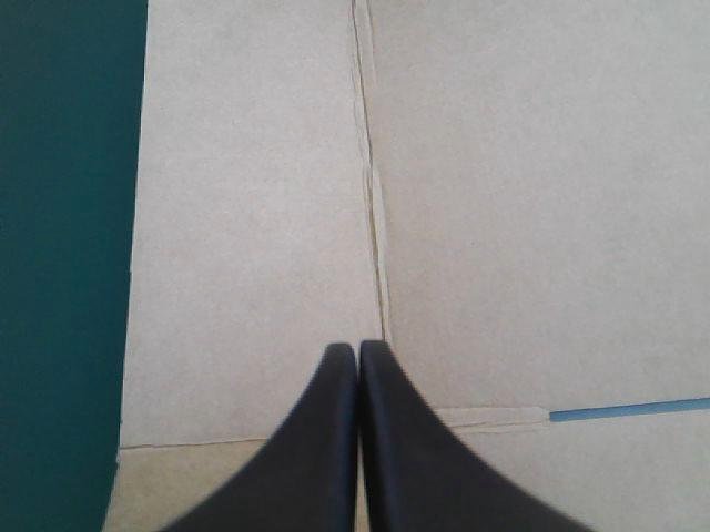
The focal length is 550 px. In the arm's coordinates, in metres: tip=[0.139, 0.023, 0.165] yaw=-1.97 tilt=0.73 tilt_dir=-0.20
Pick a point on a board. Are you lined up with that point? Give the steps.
Board: pixel (255, 223)
Spot straight below the gripper: (407, 407)
Error right in the picture ~ -0.068 m
Error up in the picture ~ 0.089 m
Picture right, in the arm's axes = (cos(yaw), sin(yaw)) = (cos(-1.97), sin(-1.97)) = (-0.389, -0.921)
Picture up, in the arm's axes = (-sin(yaw), cos(yaw)) = (0.921, -0.389)
Move = error right * picture right + error up * picture up = -0.068 * (-0.389, -0.921) + 0.089 * (0.921, -0.389) = (0.108, 0.028) m
Target = tip + move = (0.139, 0.023) + (0.108, 0.028) = (0.247, 0.051) m
Distance to move = sqrt(0.108**2 + 0.028**2) = 0.112 m
Lined up (within 0.02 m)? 0.112 >= 0.02, so no
